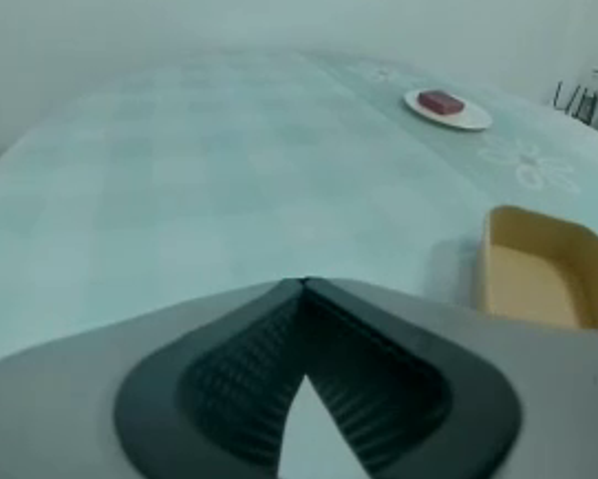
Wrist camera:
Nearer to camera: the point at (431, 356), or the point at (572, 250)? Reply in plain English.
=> Looks like the point at (431, 356).
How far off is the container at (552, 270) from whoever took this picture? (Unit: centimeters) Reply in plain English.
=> About 25.7 cm.
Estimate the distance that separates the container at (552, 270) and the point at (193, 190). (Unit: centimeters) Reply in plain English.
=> Approximately 32.7 cm.
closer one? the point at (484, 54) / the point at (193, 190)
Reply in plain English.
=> The point at (193, 190) is nearer the lens.
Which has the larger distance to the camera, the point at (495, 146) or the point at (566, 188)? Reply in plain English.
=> I think the point at (495, 146).
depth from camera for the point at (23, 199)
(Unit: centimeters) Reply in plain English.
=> 25.4 cm or so.
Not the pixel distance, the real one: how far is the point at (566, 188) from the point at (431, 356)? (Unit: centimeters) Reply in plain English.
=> That's roughly 46.7 cm.
